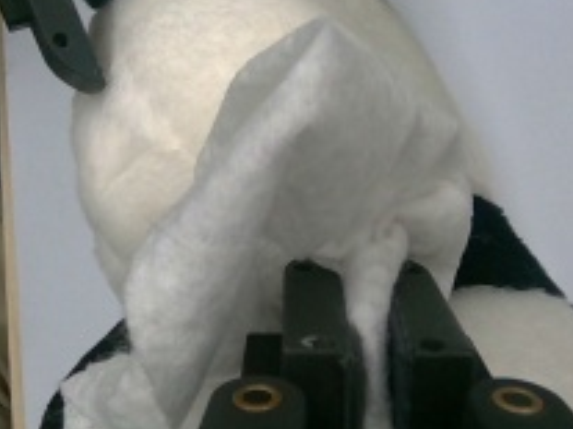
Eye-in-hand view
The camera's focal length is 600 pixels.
- the surface at x=178, y=369 distance from viewpoint (cm): 9
- distance between the surface at x=344, y=70 and the surface at x=178, y=369 (cm): 5
- depth reading for the surface at x=300, y=12 (cm): 13
- farthest of the surface at x=128, y=78 and the surface at x=142, y=325: surface at x=128, y=78
